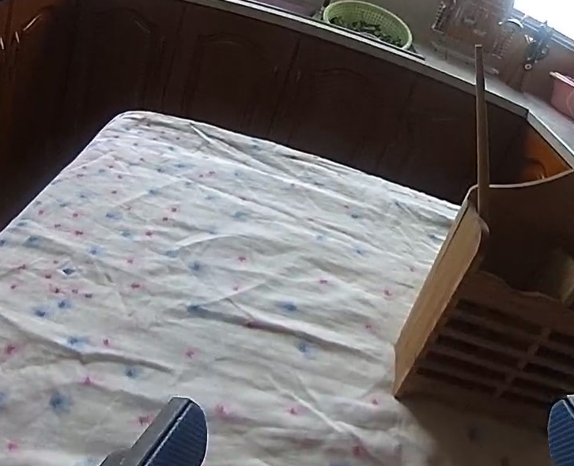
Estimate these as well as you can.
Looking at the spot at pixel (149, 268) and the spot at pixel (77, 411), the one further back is the spot at pixel (149, 268).
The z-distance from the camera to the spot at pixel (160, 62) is 1.388 meters.
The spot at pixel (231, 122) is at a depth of 1.473 meters.
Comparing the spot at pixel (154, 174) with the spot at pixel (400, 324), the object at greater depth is the spot at pixel (154, 174).
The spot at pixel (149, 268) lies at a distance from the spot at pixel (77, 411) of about 0.138 meters.
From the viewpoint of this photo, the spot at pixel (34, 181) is 1.475 meters away.
